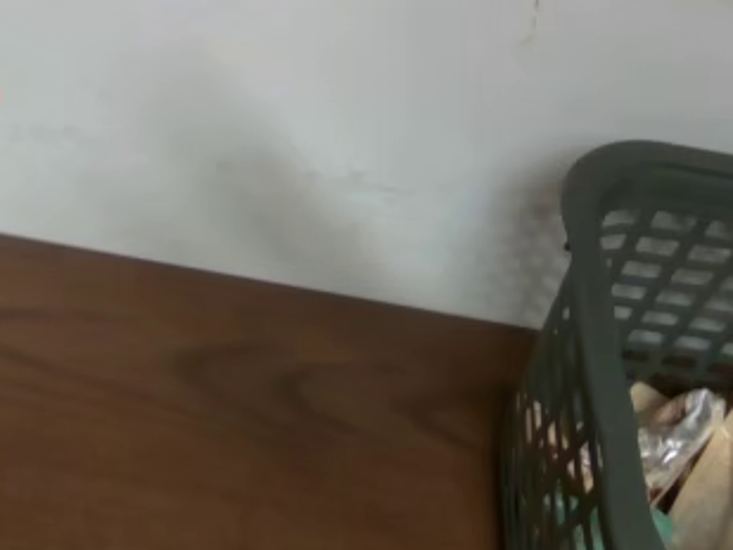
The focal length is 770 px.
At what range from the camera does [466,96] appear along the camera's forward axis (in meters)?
0.531

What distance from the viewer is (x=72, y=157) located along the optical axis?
0.602 m

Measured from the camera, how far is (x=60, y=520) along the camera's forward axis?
21.36 inches

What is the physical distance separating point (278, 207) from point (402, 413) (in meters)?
0.201

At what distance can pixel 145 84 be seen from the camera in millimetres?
539

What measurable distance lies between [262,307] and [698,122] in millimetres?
377

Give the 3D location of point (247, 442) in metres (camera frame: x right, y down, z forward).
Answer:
(-0.096, 0.133, 0.610)

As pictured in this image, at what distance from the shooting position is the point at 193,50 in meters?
0.515

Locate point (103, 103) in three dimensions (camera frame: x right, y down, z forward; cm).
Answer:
(-19.6, -12.8, 55.6)

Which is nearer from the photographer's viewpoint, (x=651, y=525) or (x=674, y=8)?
(x=651, y=525)

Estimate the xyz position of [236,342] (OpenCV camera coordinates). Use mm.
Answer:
(-114, 58, 664)

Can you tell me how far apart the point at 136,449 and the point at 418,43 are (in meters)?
0.365

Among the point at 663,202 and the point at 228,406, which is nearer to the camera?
the point at 663,202

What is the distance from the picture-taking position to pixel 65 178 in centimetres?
62.3

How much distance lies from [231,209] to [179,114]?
0.335 feet

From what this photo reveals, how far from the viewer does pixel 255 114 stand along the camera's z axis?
0.556m

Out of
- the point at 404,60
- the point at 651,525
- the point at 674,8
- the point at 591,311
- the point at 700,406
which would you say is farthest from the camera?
the point at 700,406

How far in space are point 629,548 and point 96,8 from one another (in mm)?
439

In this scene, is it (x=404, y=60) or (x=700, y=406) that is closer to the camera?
(x=404, y=60)

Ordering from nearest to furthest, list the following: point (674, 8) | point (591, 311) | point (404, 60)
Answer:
point (591, 311) → point (674, 8) → point (404, 60)

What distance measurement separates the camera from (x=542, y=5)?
0.475 metres

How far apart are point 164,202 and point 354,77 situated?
0.208 m

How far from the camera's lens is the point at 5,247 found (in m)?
0.677
